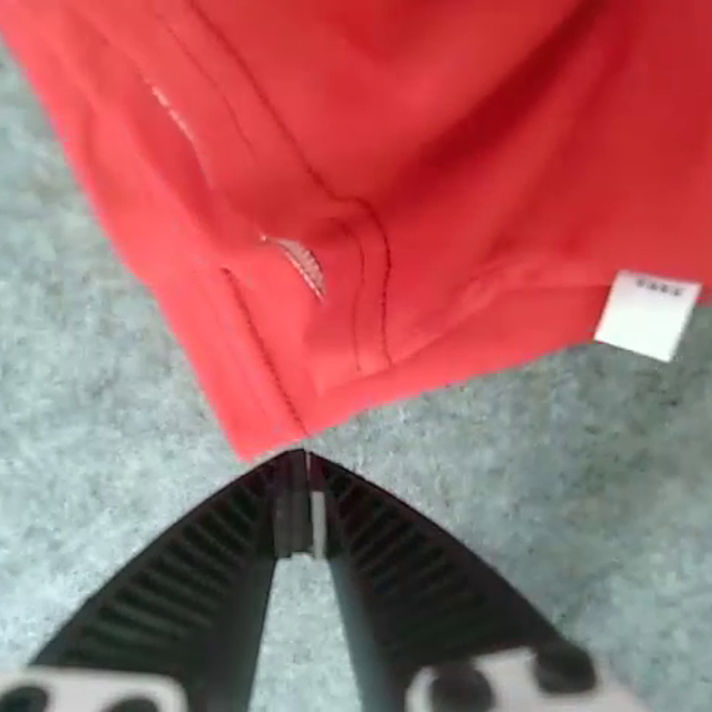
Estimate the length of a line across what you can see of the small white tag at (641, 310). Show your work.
Real size ≈ 1.7 cm
Edge pixels: (608, 299), (684, 324)
Size in the image = √((684 − 608)² + (324 − 299)²) = 80 px
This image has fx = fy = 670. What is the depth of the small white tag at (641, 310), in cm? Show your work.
Distance from the camera = focal length × real size / size in the image = 670 × 1.7 / 80 = 14.2 cm
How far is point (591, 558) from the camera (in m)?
0.211
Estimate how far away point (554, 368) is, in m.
0.173
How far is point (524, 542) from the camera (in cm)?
20.4
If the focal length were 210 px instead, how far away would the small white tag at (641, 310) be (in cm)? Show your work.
Distance from the camera = focal length × real size / size in the image = 210 × 1.7 / 80 = 4.5 cm
